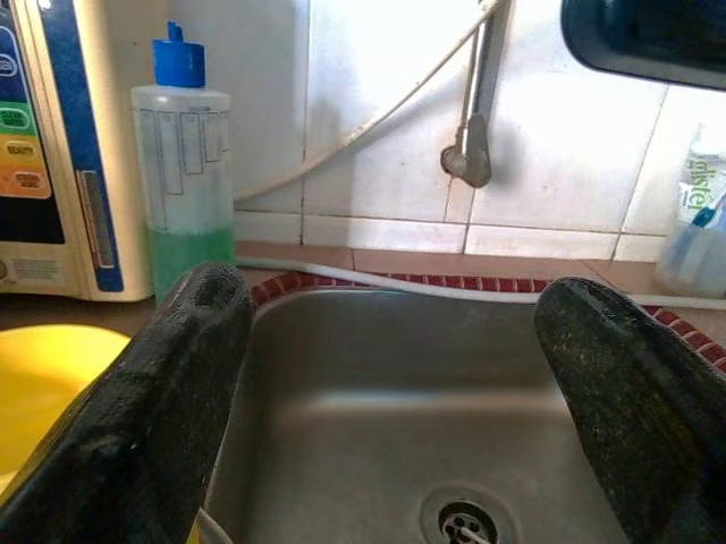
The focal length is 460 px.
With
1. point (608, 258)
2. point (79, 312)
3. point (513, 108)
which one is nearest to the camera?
point (79, 312)

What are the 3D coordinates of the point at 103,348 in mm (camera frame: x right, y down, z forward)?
(-137, 40, 236)

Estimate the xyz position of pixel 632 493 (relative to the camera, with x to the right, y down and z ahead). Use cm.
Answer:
(4.2, 3.5, 7.1)

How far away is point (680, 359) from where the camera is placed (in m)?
0.069

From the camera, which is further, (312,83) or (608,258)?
(608,258)

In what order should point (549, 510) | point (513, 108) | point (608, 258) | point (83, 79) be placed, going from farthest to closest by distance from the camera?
point (608, 258), point (513, 108), point (549, 510), point (83, 79)

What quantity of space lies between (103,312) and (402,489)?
0.996ft

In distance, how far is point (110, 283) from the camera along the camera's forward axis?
0.329m

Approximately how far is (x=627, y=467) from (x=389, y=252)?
1.510ft

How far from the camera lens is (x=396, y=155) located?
0.492 metres

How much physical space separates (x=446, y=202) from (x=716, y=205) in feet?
0.867

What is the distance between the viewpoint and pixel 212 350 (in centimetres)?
7.6

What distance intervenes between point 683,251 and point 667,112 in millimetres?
162

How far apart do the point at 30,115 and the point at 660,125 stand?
23.34 inches

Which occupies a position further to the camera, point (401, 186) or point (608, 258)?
point (608, 258)

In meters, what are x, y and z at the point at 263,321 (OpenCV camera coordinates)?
(-0.091, 0.044, 0.407)

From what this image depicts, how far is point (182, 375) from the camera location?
6.5cm

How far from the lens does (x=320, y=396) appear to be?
48.1 cm

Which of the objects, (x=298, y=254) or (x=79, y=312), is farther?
(x=298, y=254)

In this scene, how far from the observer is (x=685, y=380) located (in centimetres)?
6.5

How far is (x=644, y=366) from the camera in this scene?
0.070 m

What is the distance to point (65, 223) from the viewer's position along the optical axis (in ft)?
1.007

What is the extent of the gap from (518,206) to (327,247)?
22.9 centimetres
